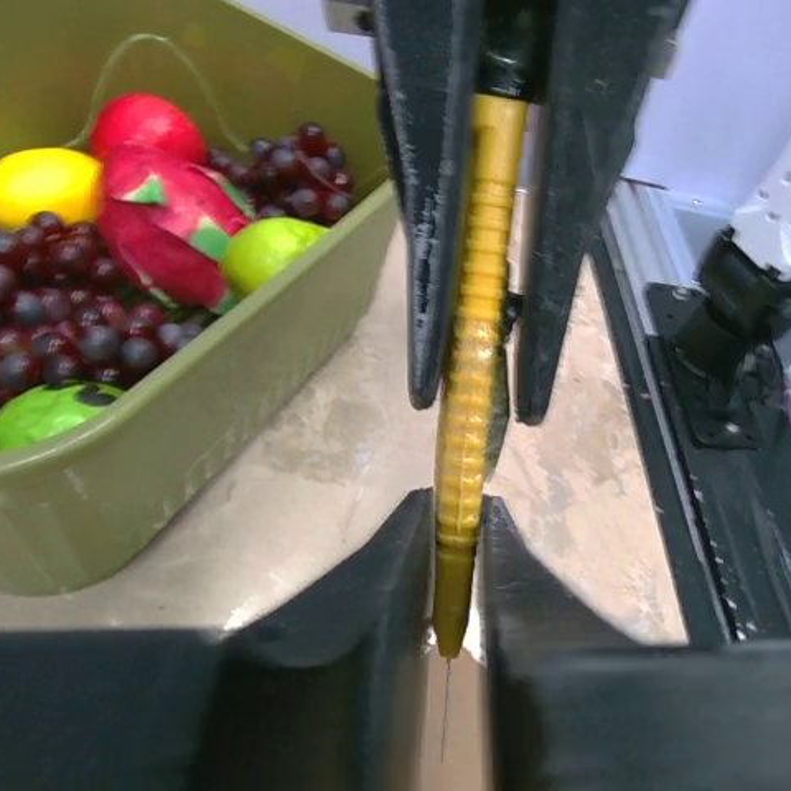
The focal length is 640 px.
Q1. Are the gripper's fingertips right or left of the yellow fruit located at column 35, row 180 from this viewpoint?
A1. Right.

Q2. The green ball remains still. In the picture, must the yellow fruit located at column 35, row 180 travel down or up to get to it?
A2. Down.

Q3. The yellow fruit located at column 35, row 180 remains still. In the picture, must the box located at column 53, row 514 travel down or up to get to it?
A3. Up.

